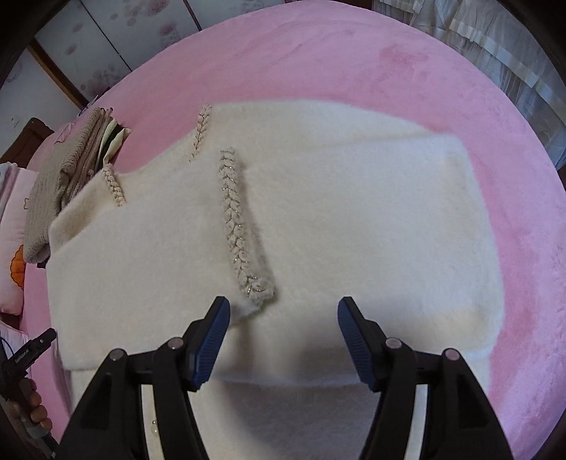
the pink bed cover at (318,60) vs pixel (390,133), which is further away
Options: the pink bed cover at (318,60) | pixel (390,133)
the pink bed cover at (318,60)
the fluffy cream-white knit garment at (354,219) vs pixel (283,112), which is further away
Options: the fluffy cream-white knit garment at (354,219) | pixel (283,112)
pixel (283,112)
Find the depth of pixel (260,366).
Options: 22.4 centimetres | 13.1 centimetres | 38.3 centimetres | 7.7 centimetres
13.1 centimetres
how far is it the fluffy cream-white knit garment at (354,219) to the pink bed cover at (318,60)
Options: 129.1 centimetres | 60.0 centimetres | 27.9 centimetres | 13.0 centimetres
27.9 centimetres
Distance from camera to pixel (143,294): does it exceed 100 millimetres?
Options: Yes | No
Yes
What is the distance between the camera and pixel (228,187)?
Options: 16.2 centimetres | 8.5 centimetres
16.2 centimetres
